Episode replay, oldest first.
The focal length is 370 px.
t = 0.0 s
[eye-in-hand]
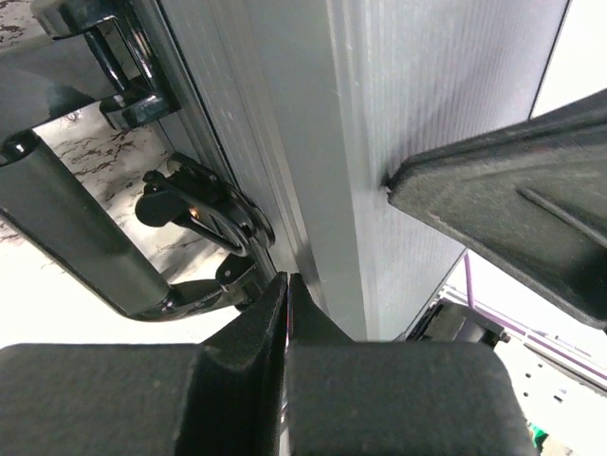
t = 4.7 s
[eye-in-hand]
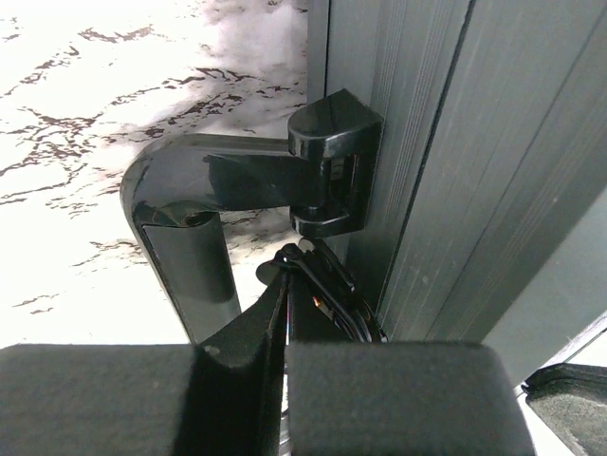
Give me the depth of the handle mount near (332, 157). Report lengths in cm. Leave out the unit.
8.7
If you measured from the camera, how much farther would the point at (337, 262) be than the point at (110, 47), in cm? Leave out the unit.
4.7
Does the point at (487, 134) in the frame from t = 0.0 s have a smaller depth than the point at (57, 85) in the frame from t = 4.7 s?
no
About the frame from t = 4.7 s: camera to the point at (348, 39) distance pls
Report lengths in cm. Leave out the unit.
8.3
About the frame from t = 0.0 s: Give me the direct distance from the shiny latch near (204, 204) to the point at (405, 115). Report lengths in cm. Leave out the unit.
7.6
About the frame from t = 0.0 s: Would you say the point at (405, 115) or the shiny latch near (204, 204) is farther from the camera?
shiny latch near (204, 204)
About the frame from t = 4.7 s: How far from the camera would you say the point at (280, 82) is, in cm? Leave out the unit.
11.6
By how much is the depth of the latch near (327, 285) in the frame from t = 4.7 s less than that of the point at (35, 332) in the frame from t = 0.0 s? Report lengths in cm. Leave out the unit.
2.2
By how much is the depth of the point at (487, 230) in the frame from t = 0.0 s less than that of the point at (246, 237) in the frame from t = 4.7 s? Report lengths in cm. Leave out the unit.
4.2
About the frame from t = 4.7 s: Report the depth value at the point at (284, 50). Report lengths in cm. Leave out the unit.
11.0
